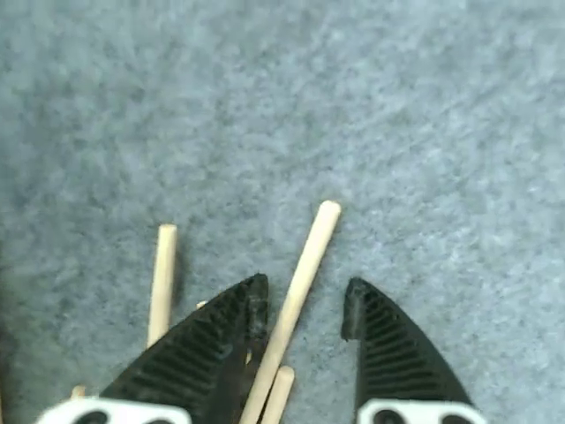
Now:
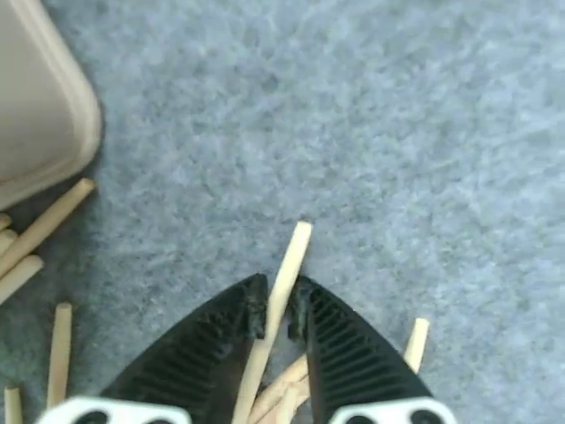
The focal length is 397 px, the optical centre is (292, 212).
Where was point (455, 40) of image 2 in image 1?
[302, 32]
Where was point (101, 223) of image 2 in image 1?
[6, 245]
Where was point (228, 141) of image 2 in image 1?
[107, 154]
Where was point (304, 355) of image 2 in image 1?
hidden
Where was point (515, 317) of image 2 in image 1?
[410, 293]
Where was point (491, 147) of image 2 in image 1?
[355, 133]
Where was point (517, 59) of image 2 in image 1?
[365, 45]
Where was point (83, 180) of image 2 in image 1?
out of view
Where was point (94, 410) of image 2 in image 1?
on the gripper
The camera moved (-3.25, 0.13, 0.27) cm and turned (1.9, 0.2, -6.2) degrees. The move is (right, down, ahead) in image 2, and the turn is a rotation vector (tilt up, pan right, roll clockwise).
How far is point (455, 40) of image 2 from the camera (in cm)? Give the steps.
Same point in image 1: (302, 32)
Lens distortion: small
With the camera's turn undone = (302, 32) rotated by (-1.9, -0.2, 6.2) degrees = (319, 50)
Disparity in x = 319 − 455 = -136 px
Pixels from centre = 319 − 292 = 27 px
Depth = (focal length × move right − pixels from centre × move ahead) / disparity = (397 × (-3.25) − 27 × 0.27) / (-136) = (-1290.25 − 7.29) / (-136) = -1297.54 / (-136) = 9.5 cm
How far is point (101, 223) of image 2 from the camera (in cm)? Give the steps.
Same point in image 1: (6, 245)
Lens distortion: small
With the camera's turn undone = (6, 245) rotated by (-1.9, -0.2, 6.2) degrees = (1, 227)
Disparity in x = 1 − 101 = -100 px
Pixels from centre = 1 − 292 = -291 px
Depth = (focal length × move right − pixels from centre × move ahead) / disparity = (397 × (-3.25) − (-291) × 0.27) / (-100) = (-1290.25 − (-78.57)) / (-100) = -1211.68 / (-100) = 12.1 cm
